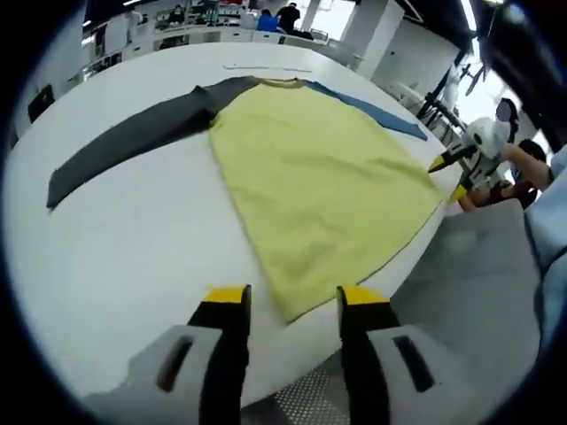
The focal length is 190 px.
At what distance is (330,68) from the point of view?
638 mm

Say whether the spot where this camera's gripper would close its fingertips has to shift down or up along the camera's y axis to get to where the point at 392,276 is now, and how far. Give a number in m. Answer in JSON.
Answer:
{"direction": "down", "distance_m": 0.023}

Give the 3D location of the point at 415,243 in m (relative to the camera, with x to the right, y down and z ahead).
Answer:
(0.161, 0.048, 0.203)

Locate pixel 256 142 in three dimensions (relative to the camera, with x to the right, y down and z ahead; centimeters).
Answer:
(-4.4, -8.2, 22.1)

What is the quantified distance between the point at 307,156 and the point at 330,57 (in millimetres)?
2982

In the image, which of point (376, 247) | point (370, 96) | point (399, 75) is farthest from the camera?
point (399, 75)

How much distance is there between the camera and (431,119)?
3.915 ft

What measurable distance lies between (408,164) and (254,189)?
29.4 cm

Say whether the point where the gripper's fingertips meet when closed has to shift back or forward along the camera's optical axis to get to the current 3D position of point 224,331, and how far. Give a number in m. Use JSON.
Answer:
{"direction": "back", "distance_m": 0.063}

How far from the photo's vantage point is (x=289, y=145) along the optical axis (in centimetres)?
23.2

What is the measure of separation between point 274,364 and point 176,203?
161 mm

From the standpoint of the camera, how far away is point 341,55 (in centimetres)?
205.6

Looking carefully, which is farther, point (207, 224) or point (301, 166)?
point (301, 166)

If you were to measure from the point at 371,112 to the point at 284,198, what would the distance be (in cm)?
40.1

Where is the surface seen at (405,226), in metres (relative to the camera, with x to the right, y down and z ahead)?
(0.150, 0.025, 0.214)

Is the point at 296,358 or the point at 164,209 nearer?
the point at 296,358

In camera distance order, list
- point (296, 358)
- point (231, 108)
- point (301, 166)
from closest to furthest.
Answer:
point (296, 358) → point (301, 166) → point (231, 108)

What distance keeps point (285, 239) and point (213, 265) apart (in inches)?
2.60

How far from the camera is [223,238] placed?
0.484 feet

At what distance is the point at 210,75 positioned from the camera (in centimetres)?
32.6

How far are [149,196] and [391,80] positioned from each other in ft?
17.89

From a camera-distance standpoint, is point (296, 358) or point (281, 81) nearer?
point (296, 358)

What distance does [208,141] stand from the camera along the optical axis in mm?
204

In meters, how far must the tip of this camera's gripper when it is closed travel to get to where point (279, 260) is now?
0.03

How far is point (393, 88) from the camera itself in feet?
7.17

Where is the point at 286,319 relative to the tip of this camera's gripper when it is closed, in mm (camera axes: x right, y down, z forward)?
(-2, 35, 1)

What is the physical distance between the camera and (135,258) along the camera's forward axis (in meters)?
0.11
